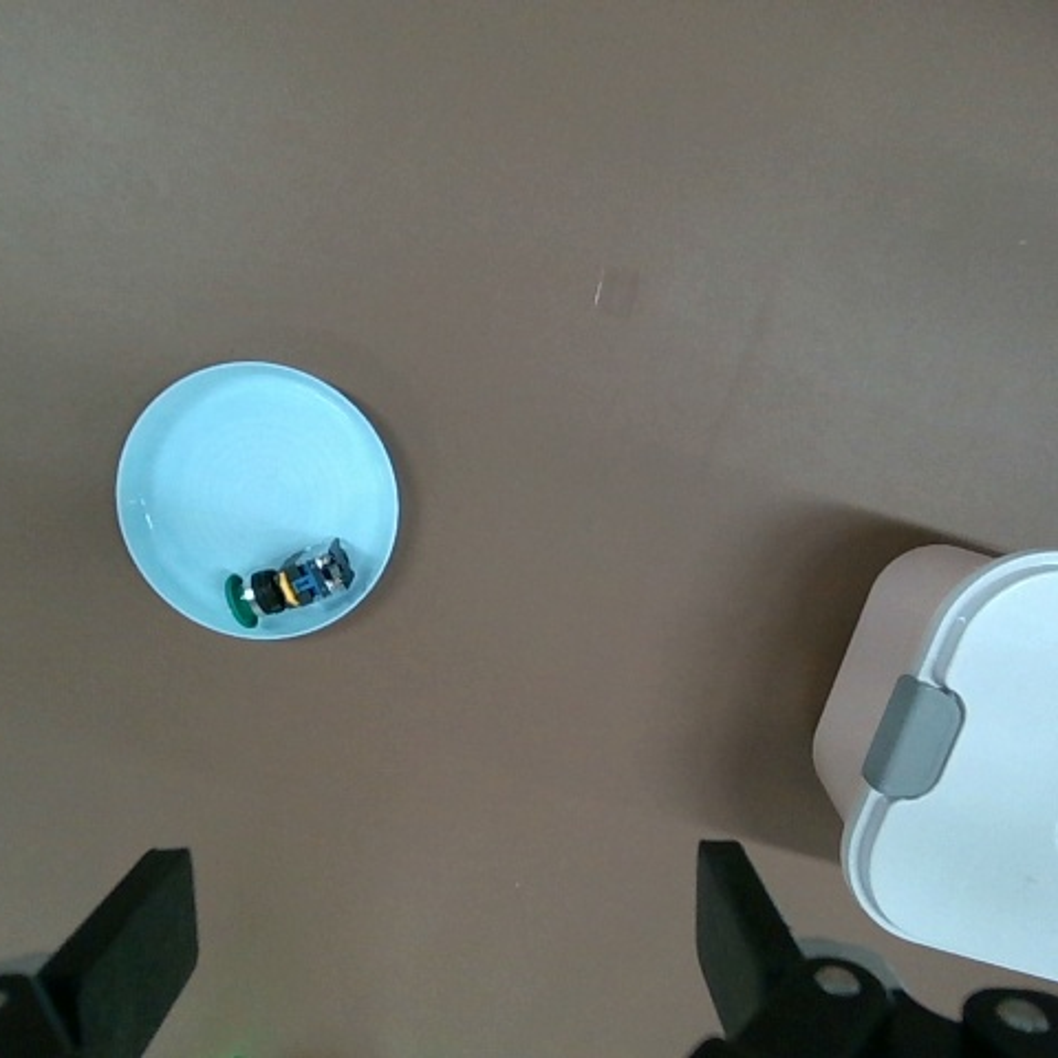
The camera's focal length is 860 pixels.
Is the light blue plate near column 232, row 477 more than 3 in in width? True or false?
true
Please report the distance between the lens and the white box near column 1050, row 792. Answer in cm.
45.2
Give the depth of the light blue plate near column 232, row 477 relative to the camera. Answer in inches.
22.6
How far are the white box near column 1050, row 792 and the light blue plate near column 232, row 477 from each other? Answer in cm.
52.0
